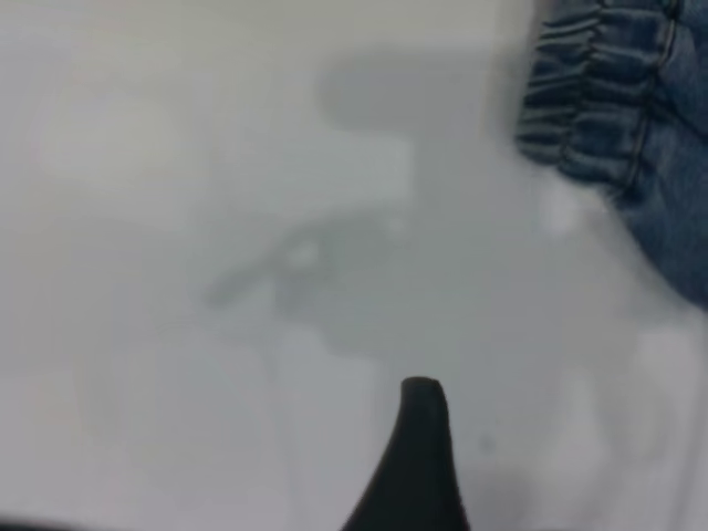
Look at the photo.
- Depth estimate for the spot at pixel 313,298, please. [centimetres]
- Roughly 25.0 cm from the viewpoint.
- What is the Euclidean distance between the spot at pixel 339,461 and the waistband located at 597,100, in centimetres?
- Estimated: 15.4 cm.
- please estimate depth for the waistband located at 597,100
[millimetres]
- Estimated at 207 mm.
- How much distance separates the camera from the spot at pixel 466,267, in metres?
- I'd estimate 0.243 m.
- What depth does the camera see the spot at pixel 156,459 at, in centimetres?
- 26.1 cm, roughly.
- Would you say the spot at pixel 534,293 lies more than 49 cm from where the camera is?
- No
